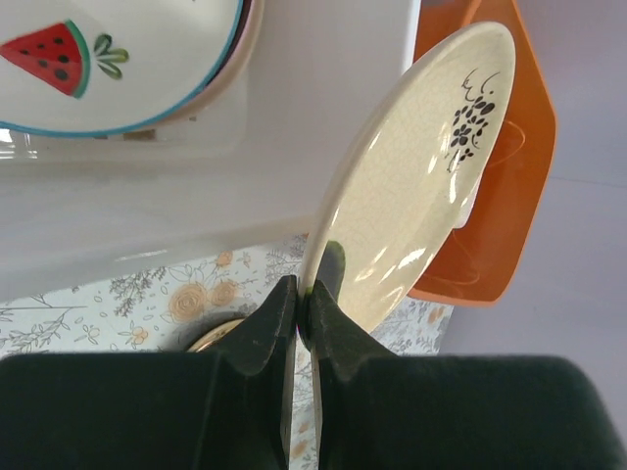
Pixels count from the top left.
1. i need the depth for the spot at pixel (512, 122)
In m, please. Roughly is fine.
approx. 0.55 m
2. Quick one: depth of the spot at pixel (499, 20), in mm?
approx. 341 mm
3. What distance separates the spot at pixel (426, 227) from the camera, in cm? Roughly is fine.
approx. 22 cm
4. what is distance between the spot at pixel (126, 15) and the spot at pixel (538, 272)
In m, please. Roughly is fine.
approx. 0.92 m
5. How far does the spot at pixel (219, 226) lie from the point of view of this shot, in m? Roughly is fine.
approx. 0.18 m
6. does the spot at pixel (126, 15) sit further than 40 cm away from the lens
no
